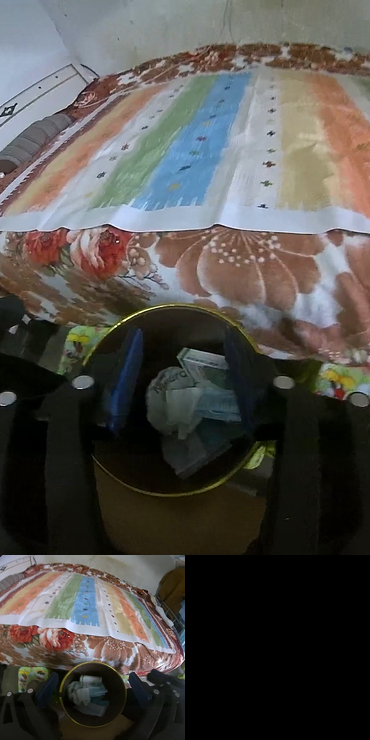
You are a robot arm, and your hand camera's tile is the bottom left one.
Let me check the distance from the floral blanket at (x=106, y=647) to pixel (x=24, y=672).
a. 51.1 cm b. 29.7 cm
a
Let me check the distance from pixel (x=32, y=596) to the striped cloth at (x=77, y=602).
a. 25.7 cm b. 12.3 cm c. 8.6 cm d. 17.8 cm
a
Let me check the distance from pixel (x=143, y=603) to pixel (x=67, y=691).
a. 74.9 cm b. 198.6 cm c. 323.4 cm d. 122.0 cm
d
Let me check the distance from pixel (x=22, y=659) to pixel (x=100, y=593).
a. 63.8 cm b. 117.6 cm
a
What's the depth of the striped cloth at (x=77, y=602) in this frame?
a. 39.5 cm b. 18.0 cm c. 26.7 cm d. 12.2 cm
a
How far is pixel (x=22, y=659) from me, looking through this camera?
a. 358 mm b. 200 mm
a
